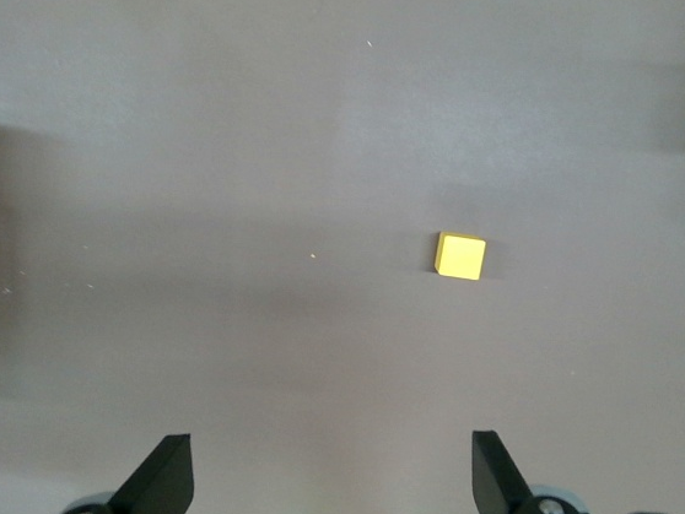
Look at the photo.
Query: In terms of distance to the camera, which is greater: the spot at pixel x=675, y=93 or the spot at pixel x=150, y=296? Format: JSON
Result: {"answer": "spot at pixel x=150, y=296"}
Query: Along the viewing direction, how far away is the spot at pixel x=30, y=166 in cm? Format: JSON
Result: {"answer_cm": 64.6}
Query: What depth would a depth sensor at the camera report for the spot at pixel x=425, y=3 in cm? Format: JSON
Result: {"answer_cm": 56.5}
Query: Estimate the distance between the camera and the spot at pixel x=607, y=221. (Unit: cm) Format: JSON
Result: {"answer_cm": 59.0}
